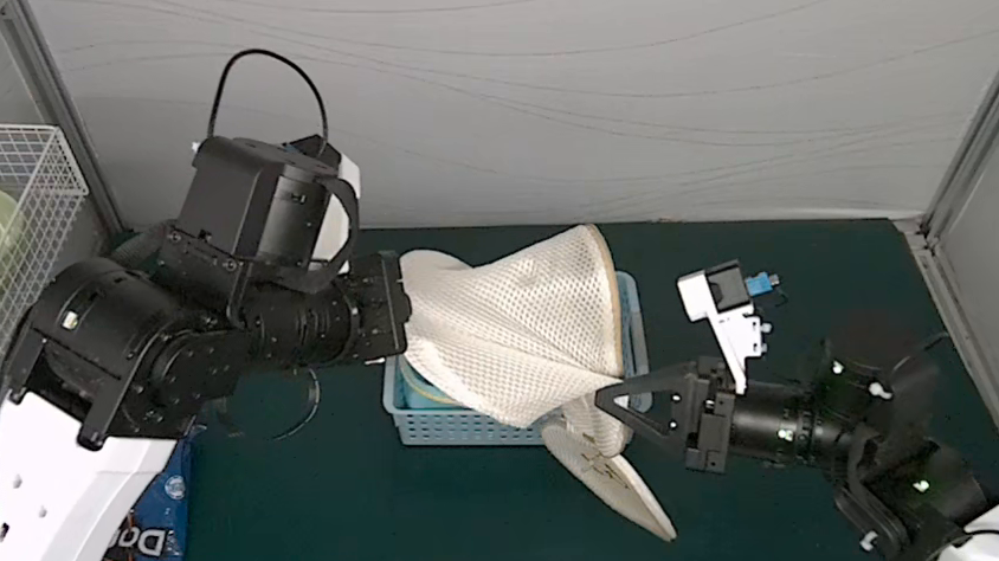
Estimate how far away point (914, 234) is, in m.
1.267
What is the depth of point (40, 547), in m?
0.376
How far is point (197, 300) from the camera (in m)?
0.434
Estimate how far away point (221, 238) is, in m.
0.425
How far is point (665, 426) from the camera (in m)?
0.667
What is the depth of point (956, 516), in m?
0.543
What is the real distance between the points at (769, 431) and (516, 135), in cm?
63.5
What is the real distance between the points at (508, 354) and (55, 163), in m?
0.449
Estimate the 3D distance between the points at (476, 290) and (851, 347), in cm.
26.7
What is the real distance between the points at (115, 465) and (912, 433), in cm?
48.5
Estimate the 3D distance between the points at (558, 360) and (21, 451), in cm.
37.8
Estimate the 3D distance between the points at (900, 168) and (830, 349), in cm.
74.9
